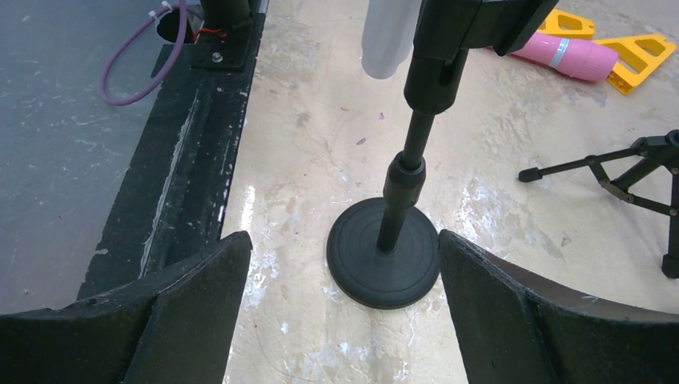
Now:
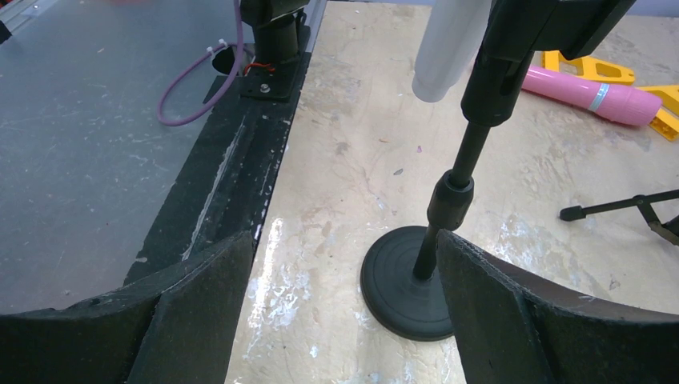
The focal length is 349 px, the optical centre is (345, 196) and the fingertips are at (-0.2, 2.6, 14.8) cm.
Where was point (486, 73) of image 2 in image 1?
[422, 66]
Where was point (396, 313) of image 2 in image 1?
[362, 285]
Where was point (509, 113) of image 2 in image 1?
[451, 100]
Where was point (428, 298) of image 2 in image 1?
[392, 268]
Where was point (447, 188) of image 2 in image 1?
[399, 171]
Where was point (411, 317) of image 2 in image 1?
[376, 288]
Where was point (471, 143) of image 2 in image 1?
[417, 130]
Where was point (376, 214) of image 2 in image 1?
[340, 187]
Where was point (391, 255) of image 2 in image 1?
[356, 228]
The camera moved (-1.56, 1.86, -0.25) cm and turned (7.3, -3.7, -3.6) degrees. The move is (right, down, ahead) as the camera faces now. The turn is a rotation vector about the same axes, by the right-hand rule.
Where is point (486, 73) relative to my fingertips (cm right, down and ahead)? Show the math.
In image 1: (422, 66)
Lens distortion: small
Without the rotation = (422, 66) rotated by (-7.3, 3.7, 3.6) degrees = (449, 118)
Parallax in y = 118 - 73 = 45 px
Pixels from centre = 118 - 196 = -78 px
Depth = (focal length * move down - pixels from centre * move ahead) / parallax = (349 * 1.86 - (-78) * (-0.25)) / 45 = (649.14 - 19.5) / 45 = 629.64 / 45 = 14.0 cm
Right of the camera = (x - centre x) * depth / focal length = (486 - 345) * 14.0 / 349 = 5.7 cm
Down from the camera = (y - centre y) * depth / focal length = (73 - 196) * 14.0 / 349 = -4.9 cm
From the fingertips = (right, down, depth) - fingertips = (5.7, -4.9, 14.0) - (-0.2, 2.6, 14.8) = (5.9, -7.5, -0.8) cm
Between the fingers? no
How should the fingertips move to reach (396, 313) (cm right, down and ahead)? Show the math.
In image 1: (362, 285)
Lens distortion: small
Without the rotation = (362, 285) rotated by (-7.3, 3.7, 3.6) degrees = (379, 336)
Parallax in y = 336 - 313 = 23 px
Pixels from centre = 336 - 196 = 140 px
Depth = (focal length * move down - pixels from centre * move ahead) / parallax = (349 * 1.86 - 140 * (-0.25)) / 23 = (649.14 - (-35)) / 23 = 684.14 / 23 = 29.7 cm
Right of the camera = (x - centre x) * depth / focal length = (396 - 345) * 29.7 / 349 = 4.3 cm
Down from the camera = (y - centre y) * depth / focal length = (313 - 196) * 29.7 / 349 = 10.0 cm
From the fingertips = (right, down, depth) - fingertips = (4.3, 10.0, 29.7) - (-0.2, 2.6, 14.8) = (4.5, 7.4, 14.9) cm
Between the fingers? no
